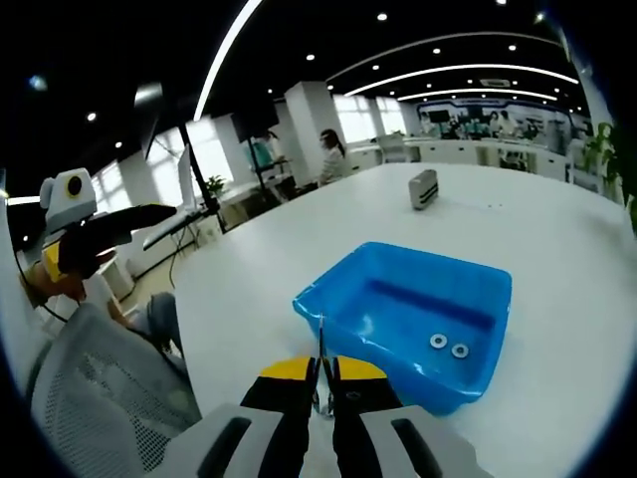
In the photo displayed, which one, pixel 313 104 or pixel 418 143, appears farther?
pixel 313 104

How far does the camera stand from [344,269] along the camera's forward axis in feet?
0.719

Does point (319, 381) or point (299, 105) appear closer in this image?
point (319, 381)

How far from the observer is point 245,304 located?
0.288 metres

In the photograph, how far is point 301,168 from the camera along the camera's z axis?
15.184 ft

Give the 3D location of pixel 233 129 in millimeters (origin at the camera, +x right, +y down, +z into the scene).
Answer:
(-1928, -2741, 3732)

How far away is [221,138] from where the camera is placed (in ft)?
11.933

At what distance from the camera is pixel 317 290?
197 mm

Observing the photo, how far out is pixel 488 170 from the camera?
1.981 ft

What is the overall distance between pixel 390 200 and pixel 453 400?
493mm

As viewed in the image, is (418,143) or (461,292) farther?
(418,143)

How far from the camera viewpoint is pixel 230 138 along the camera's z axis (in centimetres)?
375.3

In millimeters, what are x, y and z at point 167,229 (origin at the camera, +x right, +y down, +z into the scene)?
(-535, -89, 588)

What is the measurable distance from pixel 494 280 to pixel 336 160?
2.111m

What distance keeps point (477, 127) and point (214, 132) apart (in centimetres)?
596.0

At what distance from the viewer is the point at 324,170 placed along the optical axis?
2070 mm

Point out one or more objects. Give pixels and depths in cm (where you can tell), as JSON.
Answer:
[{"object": "thin tweezers", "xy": [320, 344]}, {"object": "container", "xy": [408, 309], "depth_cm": 20.0}]

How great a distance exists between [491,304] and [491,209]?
318 mm
